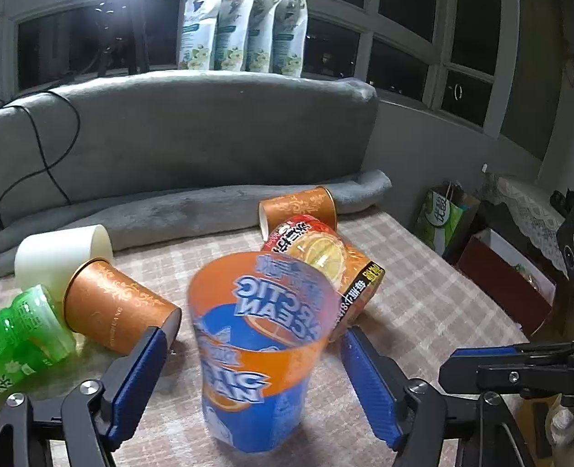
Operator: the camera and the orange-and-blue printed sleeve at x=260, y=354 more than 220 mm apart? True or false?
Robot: false
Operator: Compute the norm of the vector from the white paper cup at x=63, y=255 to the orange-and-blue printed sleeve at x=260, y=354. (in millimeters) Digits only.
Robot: 203
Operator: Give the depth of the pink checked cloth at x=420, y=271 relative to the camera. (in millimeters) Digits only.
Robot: 349
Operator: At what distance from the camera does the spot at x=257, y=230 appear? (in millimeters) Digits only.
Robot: 368
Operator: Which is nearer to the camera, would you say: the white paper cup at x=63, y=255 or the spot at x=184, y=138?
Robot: white paper cup at x=63, y=255
